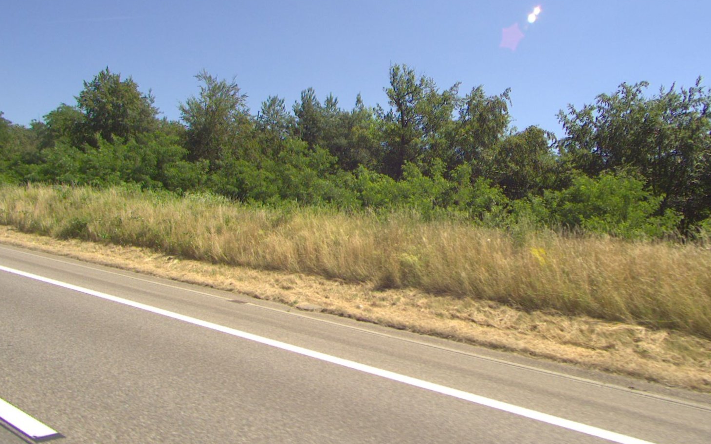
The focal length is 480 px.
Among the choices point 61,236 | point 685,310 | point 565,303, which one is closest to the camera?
point 685,310

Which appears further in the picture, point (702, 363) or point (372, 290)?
point (372, 290)

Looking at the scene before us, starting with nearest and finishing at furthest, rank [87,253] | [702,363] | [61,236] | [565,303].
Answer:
1. [702,363]
2. [565,303]
3. [87,253]
4. [61,236]

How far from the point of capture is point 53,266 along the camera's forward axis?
50.3 ft

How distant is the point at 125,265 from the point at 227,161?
25.1 metres

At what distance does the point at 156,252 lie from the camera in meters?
19.1

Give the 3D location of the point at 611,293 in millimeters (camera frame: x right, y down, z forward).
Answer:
(5740, 1520, 10339)

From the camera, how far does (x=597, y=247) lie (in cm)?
1176

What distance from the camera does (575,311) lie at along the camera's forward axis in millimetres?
10531

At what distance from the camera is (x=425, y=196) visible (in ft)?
90.8

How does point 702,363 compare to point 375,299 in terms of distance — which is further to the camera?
point 375,299

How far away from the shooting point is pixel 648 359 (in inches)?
338

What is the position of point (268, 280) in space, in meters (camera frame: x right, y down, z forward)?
(-2.63, 1.73, 14.78)

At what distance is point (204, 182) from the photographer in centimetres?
4327

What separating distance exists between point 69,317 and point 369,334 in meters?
5.15

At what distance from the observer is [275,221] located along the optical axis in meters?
18.1

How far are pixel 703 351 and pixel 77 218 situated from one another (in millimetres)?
23629

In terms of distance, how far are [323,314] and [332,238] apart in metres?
4.55

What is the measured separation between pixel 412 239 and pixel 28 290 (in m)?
9.55

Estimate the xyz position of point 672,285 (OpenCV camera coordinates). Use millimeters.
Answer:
(6916, 1319, 10022)

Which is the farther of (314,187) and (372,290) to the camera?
(314,187)

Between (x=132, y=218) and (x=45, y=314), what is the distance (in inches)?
569

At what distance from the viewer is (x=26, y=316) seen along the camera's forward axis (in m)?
7.27
